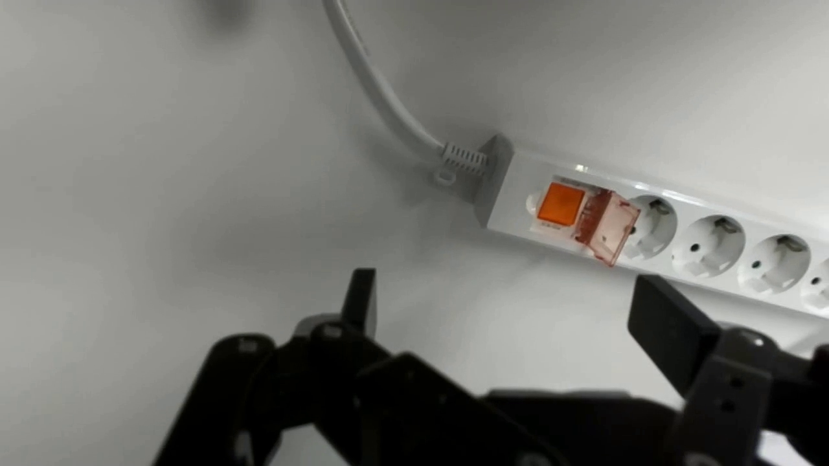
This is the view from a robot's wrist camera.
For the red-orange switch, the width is 21 mm.
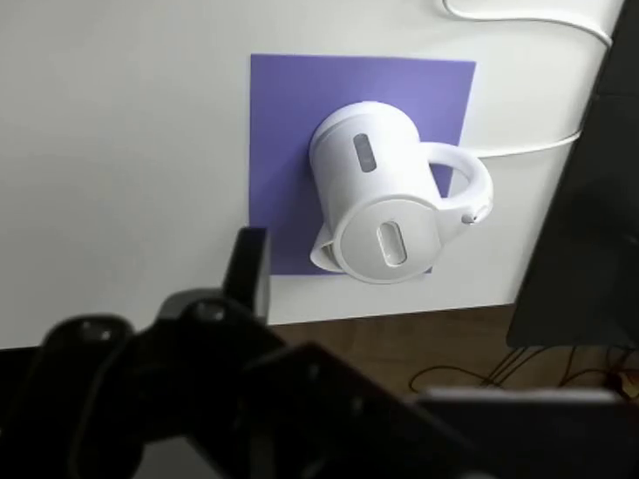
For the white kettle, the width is 192 mm.
